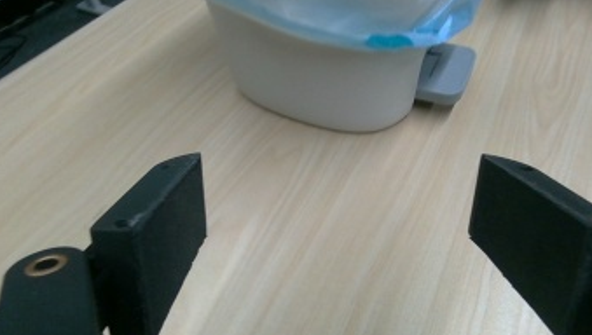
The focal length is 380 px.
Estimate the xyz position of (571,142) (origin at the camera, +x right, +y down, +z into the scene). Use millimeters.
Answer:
(209, -19, 279)

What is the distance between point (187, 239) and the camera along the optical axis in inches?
3.50

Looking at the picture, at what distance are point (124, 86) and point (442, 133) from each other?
1.028ft

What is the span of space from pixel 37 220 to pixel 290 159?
0.199 meters

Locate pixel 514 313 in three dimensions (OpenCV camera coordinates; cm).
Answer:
(12.3, 8.2, 21.2)

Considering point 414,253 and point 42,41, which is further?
point 42,41

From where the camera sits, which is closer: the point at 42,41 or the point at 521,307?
the point at 521,307

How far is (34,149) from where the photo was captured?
0.348 meters

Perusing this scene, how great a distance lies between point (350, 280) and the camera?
0.236 metres

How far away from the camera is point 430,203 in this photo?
0.861ft

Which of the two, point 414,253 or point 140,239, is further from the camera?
point 414,253

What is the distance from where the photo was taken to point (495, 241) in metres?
0.092

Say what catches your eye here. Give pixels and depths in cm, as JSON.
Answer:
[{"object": "bin", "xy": [320, 91], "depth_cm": 28.2}]

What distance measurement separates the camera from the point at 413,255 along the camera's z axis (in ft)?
0.788

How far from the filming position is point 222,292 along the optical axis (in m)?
0.241

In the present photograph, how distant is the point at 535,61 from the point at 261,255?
303mm

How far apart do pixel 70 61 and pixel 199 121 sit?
212 mm

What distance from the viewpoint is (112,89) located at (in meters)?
0.392
